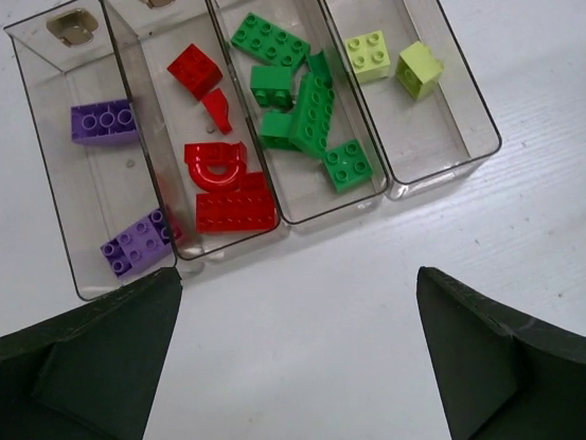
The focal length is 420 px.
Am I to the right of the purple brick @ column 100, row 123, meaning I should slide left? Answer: Yes
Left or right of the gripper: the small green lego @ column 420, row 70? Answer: Right
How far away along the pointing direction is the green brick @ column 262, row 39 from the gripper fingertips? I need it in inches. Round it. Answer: Roughly 11 inches
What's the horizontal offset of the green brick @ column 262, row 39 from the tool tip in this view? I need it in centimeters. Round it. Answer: Left by 4 centimeters
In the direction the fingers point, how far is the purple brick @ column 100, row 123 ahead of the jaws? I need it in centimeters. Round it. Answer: Roughly 21 centimeters
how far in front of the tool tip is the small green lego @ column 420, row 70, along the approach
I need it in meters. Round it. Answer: Roughly 0.21 meters
